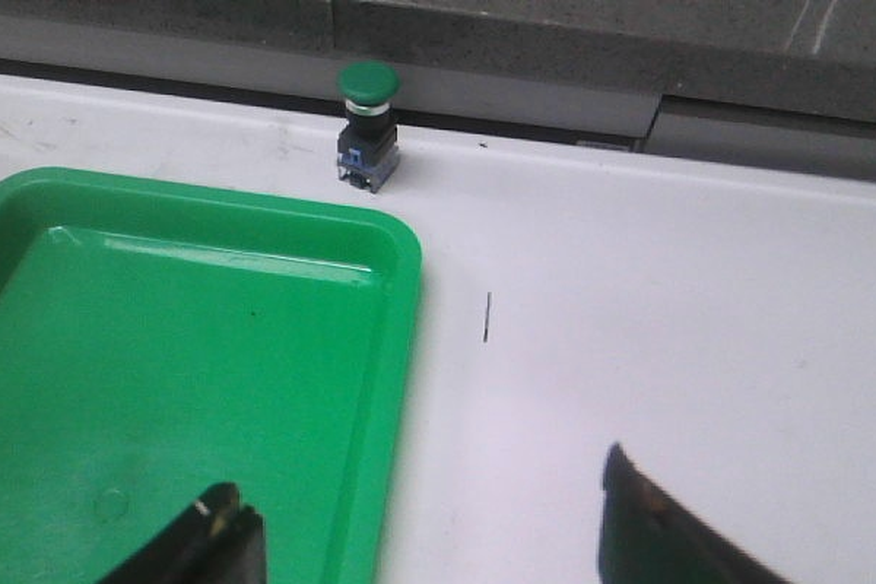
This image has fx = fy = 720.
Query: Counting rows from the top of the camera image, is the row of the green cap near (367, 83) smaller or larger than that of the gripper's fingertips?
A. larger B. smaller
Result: B
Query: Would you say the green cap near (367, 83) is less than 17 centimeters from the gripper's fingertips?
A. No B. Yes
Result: A
